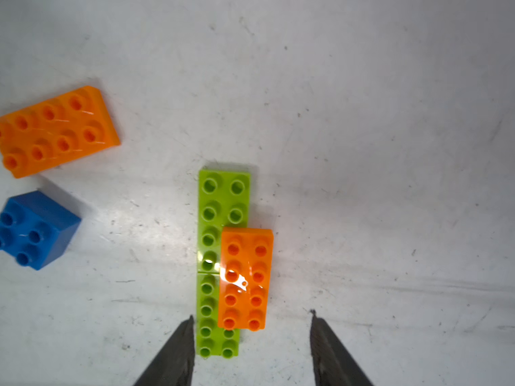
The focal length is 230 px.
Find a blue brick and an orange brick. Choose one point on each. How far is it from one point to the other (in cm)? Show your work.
Blue brick: at (35, 227), depth: about 12.7 cm
Orange brick: at (55, 131), depth: about 12.6 cm
Gap in the image plane: about 5.1 cm
Depth gap = 12.7 - 12.6 = 0.1 cm
Distance = sqrt(gap in the image plane^2 + depth gap^2) = sqrt(5.1^2 + 0.1^2) = 5.1 cm
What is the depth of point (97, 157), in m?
0.139
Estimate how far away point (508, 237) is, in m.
0.159
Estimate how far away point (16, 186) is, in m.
0.142
